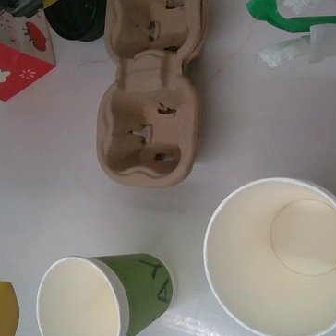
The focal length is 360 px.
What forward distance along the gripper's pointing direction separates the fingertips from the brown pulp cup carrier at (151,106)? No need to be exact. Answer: 12 in
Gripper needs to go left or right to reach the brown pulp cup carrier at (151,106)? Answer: left
